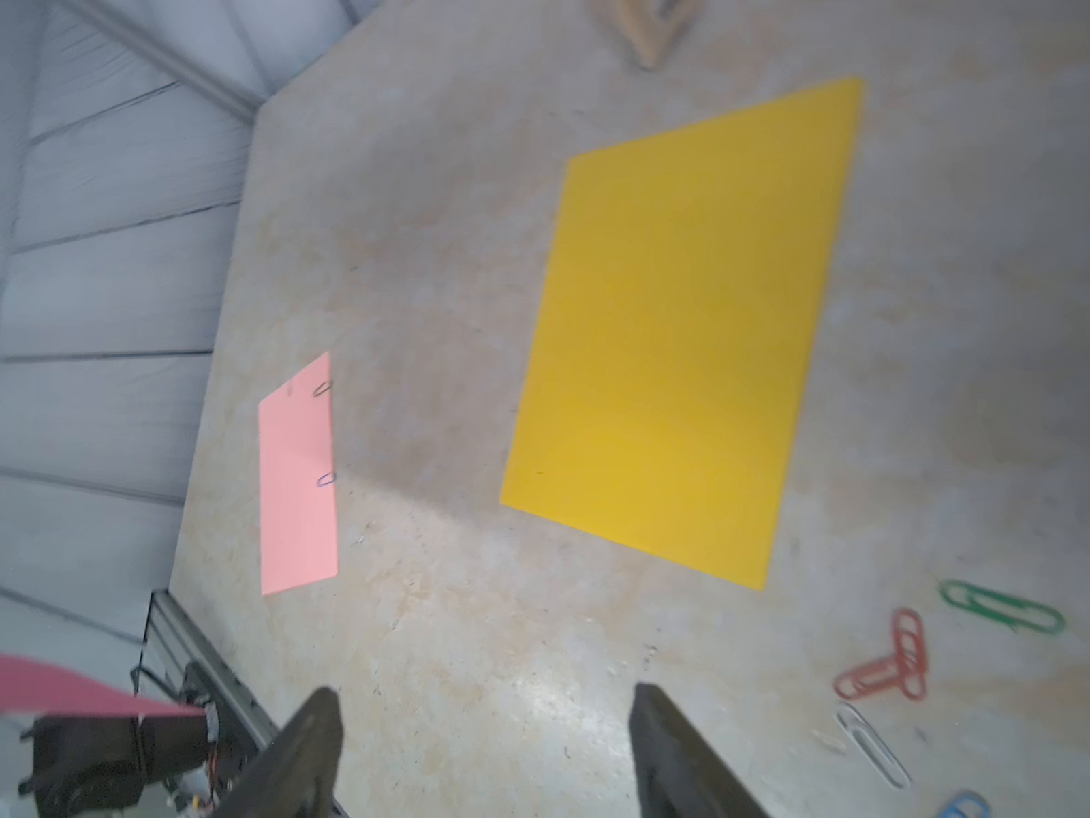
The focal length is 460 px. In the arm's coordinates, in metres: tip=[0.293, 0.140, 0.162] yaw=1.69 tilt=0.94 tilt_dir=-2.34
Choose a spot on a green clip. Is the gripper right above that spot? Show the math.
Green clip: at (1003, 609)
Spot straight below the gripper: (711, 615)
Error right in the picture ~ 0.091 m
Error up in the picture ~ 0.011 m
Picture right, in the arm's axes = (cos(yaw), sin(yaw)) = (cos(1.69), sin(1.69)) = (-0.119, 0.993)
Picture up, in the arm's axes = (-sin(yaw), cos(yaw)) = (-0.993, -0.119)
Move = error right * picture right + error up * picture up = 0.091 * (-0.119, 0.993) + 0.011 * (-0.993, -0.119) = (-0.022, 0.089) m
Goal = tip + move = (0.293, 0.140) + (-0.022, 0.089) = (0.271, 0.229) m
Distance to move = sqrt((-0.022)**2 + 0.089**2) = 0.092 m
Lined up (within 0.02 m)? 0.092 >= 0.02, so no
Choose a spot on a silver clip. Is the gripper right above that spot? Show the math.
Silver clip: at (872, 744)
Spot straight below the gripper: (711, 615)
Error right in the picture ~ 0.051 m
Error up in the picture ~ -0.036 m
Picture right, in the arm's axes = (cos(yaw), sin(yaw)) = (cos(1.69), sin(1.69)) = (-0.119, 0.993)
Picture up, in the arm's axes = (-sin(yaw), cos(yaw)) = (-0.993, -0.119)
Move = error right * picture right + error up * picture up = 0.051 * (-0.119, 0.993) + (-0.036) * (-0.993, -0.119) = (0.030, 0.055) m
Goal = tip + move = (0.293, 0.140) + (0.030, 0.055) = (0.323, 0.195) m
Distance to move = sqrt(0.030**2 + 0.055**2) = 0.063 m
Lined up (within 0.02 m)? 0.063 >= 0.02, so no
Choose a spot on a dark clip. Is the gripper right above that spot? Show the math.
Dark clip: at (323, 388)
Spot straight below the gripper: (711, 615)
Error right in the picture ~ -0.337 m
Error up in the picture ~ 0.164 m
Picture right, in the arm's axes = (cos(yaw), sin(yaw)) = (cos(1.69), sin(1.69)) = (-0.119, 0.993)
Picture up, in the arm's axes = (-sin(yaw), cos(yaw)) = (-0.993, -0.119)
Move = error right * picture right + error up * picture up = -0.337 * (-0.119, 0.993) + 0.164 * (-0.993, -0.119) = (-0.123, -0.354) m
Goal = tip + move = (0.293, 0.140) + (-0.123, -0.354) = (0.170, -0.214) m
Distance to move = sqrt((-0.123)**2 + (-0.354)**2) = 0.375 m
Lined up (within 0.02 m)? 0.375 >= 0.02, so no
